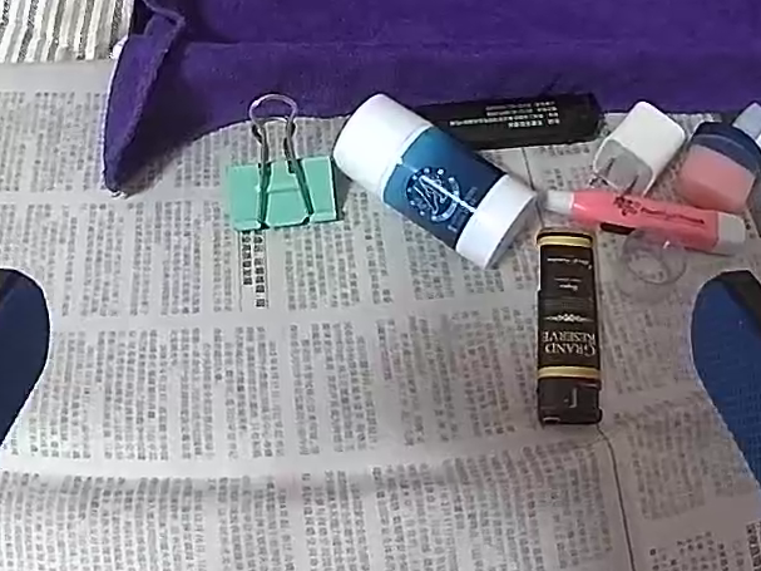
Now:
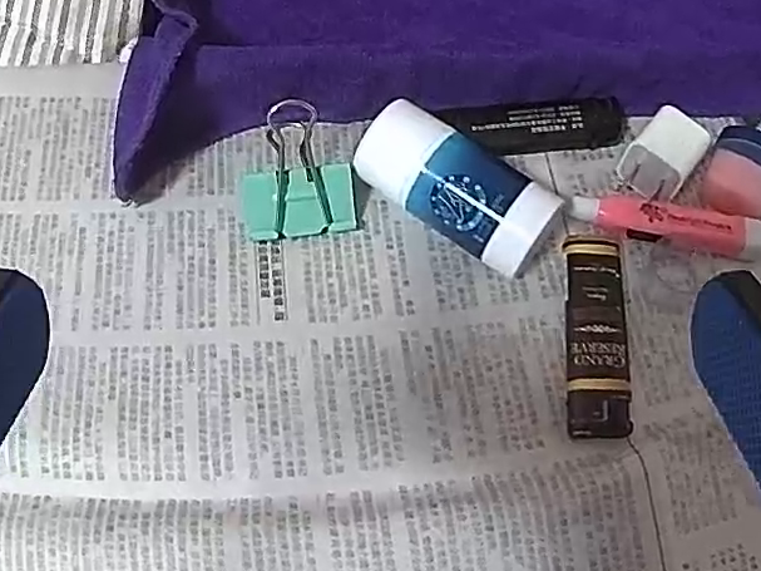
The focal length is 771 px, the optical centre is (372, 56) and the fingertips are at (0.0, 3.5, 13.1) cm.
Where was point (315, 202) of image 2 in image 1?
[296, 193]
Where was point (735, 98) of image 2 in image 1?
[714, 95]
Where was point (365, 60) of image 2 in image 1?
[348, 57]
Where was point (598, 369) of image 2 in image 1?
[568, 358]
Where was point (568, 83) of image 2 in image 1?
[545, 80]
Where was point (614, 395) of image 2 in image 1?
[584, 383]
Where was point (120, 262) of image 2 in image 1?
[109, 250]
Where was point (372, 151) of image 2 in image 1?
[351, 144]
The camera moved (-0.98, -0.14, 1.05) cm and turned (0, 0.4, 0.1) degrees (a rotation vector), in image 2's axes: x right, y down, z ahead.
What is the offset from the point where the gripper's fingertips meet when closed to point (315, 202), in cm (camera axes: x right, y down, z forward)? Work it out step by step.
In image 1: (296, 193)
Lens distortion: small
Without the rotation = (296, 193) rotated by (0, -0.4, -0.1) degrees = (291, 193)
Disparity in x = 291 − 315 = -24 px
Pixels from centre = 291 − 372 = -81 px
Depth = (focal length × move right − pixels from centre × move ahead) / disparity = (771 × (-0.98) − (-81) × 1.05) / (-24) = (-755.58 − (-85.05)) / (-24) = -670.53 / (-24) = 27.9 cm
Right of the camera = (x − centre x) × depth / focal length = (315 − 372) × 27.9 / 771 = -2.1 cm
Down from the camera = (y − centre y) × depth / focal length = (202 − 56) × 27.9 / 771 = 5.3 cm
From the fingertips = (right, down, depth) − fingertips = (-2.1, 5.3, 27.9) − (0.0, 3.5, 13.1) = (-2.1, 1.8, 14.8) cm
Between the fingers? no
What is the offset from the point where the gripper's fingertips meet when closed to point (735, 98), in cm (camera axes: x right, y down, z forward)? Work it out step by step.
In image 1: (714, 95)
Lens distortion: too large to triangulate
Depth ≈ 32.5 cm
Right of the camera ≈ 16.6 cm
Down from the camera ≈ 1.9 cm
From the fingertips = (right, down, depth) − fingertips = (16.6, 1.9, 32.5) − (0.0, 3.5, 13.1) = (16.6, -1.6, 19.4) cm
Between the fingers? no
